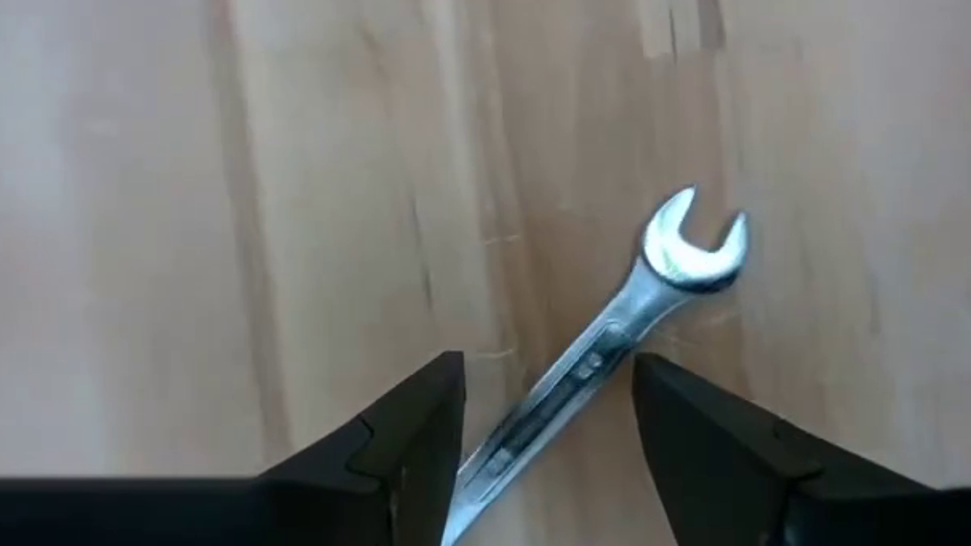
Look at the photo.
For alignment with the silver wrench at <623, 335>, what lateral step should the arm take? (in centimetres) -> 1.5 right
